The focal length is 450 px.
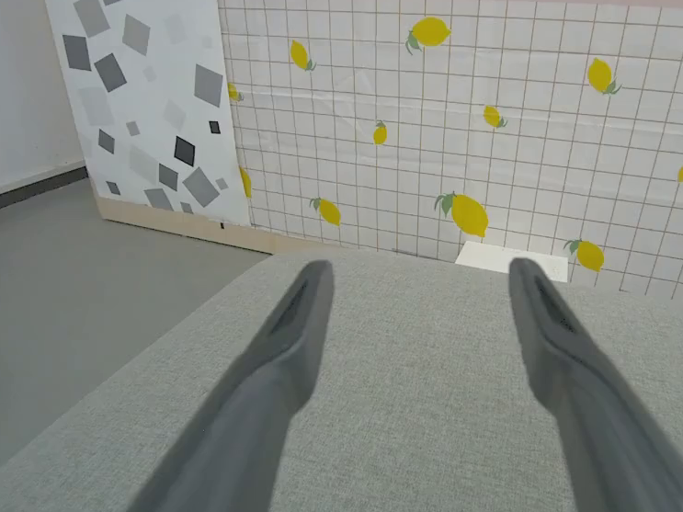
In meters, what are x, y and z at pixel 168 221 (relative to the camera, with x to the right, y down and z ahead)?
(-0.492, -0.103, 1.377)

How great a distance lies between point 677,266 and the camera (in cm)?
79.8

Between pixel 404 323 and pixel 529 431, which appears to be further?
pixel 404 323

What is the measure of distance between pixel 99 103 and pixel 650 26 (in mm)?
1294

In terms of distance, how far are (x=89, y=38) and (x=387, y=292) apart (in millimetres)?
1169

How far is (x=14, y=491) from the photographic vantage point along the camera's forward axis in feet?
0.860

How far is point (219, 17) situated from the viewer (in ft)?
3.278

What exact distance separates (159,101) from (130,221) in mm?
439

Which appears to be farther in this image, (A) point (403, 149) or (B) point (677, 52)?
(A) point (403, 149)

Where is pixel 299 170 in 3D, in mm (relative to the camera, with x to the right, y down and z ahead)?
(-98, -205, 1093)

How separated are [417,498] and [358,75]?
2.792 ft

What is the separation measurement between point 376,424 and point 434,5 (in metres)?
0.777

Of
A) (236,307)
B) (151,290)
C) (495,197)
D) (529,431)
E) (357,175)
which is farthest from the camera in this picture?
(151,290)

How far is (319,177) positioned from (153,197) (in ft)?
1.822

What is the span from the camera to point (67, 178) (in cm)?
183.2

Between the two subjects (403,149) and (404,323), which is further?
(403,149)

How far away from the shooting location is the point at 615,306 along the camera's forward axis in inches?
14.49

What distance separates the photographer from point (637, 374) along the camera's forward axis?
28.6cm

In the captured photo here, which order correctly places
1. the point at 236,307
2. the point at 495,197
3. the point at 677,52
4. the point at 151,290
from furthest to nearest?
the point at 151,290 > the point at 495,197 > the point at 677,52 > the point at 236,307

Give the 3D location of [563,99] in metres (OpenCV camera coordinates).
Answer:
(0.397, -0.284, 0.765)

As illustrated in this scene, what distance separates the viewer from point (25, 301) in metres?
1.164

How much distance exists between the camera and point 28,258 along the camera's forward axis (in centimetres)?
135.2

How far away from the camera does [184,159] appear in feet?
4.053
